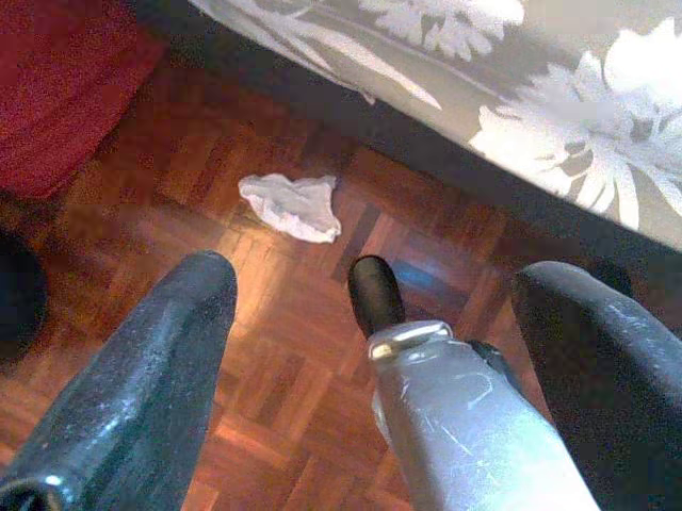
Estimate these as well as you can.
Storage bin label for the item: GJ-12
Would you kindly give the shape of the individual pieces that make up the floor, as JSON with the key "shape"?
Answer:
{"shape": "rectangular"}
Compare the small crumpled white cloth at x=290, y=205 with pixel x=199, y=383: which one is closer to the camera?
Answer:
Pixel x=199, y=383 is in front.
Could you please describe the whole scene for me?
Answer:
The camera looks down at a brown parquet floor, with a crumpled white piece of cloth or tissue lying on it. Dark gripper fingers and a silver, black-tipped part reach in from the bottom, while floral fabric fills the top right and something red is at the top left.
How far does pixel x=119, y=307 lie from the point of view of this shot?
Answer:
Close to 0.698 meters.
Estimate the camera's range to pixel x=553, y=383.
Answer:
Somewhere near 0.087 meters.
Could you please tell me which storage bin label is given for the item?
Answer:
Bin label GJ-12
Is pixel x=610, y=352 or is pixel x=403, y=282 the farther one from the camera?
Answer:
Pixel x=403, y=282, by depth.
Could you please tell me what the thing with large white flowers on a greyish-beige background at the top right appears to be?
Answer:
It appears to be a piece of fabric, such as a cover, with a floral print.
